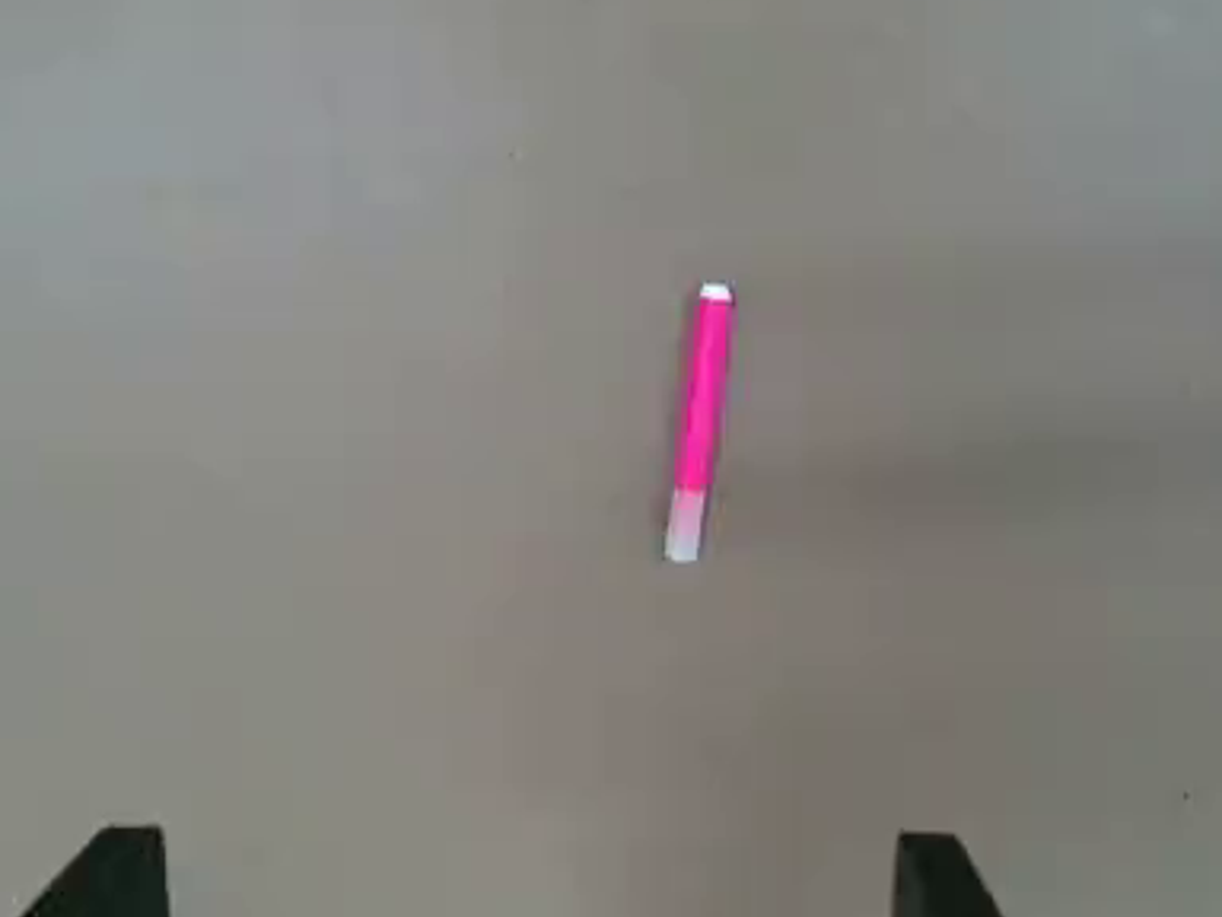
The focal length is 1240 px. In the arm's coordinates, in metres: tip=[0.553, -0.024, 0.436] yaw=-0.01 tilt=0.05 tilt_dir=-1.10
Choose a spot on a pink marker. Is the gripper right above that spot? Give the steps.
Pink marker: pixel (714, 304)
Spot straight below the gripper: (578, 399)
Error right in the picture ≈ 0.063 m
Error up in the picture ≈ 0.045 m
Picture right, in the arm's axes = (cos(yaw), sin(yaw)) = (cos(-0.01), sin(-0.01)) = (1.000, -0.010)
Picture up, in the arm's axes = (-sin(yaw), cos(yaw)) = (0.010, 1.000)
Move = error right · picture right + error up · picture up = 0.063 · (1.000, -0.010) + 0.045 · (0.010, 1.000) = (0.063, 0.044) m
New position = tip + move = (0.553, -0.024) + (0.063, 0.044) = (0.616, 0.020) m
Distance to move = √(0.063² + 0.044²) = 0.077 m
Lined up (within 0.02 m)? 0.077 ≥ 0.02, so no
